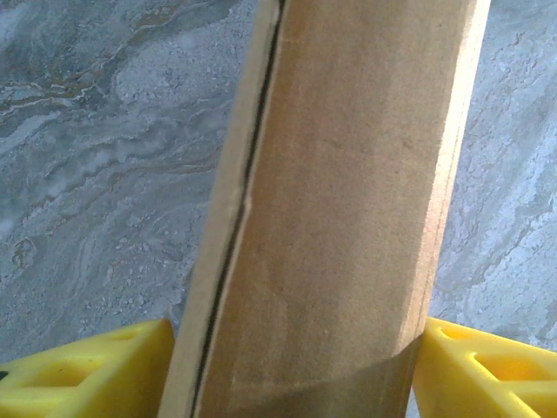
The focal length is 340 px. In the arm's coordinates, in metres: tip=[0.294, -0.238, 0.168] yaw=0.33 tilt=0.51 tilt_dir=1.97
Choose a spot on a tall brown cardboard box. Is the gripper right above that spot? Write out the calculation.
Tall brown cardboard box: at (339, 217)
Where the gripper would land: (287, 338)
Error right in the picture ≈ 0.012 m
Error up in the picture ≈ 0.032 m
Picture right, in the arm's axes = (cos(yaw), sin(yaw)) = (cos(0.33), sin(0.33)) = (0.946, 0.324)
Picture up, in the arm's axes = (-sin(yaw), cos(yaw)) = (-0.324, 0.946)
Move = error right · picture right + error up · picture up = 0.012 · (0.946, 0.324) + 0.032 · (-0.324, 0.946) = (0.001, 0.034) m
New position = tip + move = (0.294, -0.238) + (0.001, 0.034) = (0.295, -0.204) m
Length of the move = √(0.001² + 0.034²) = 0.034 m
Lined up (within 0.02 m)? 0.034 ≥ 0.02, so no
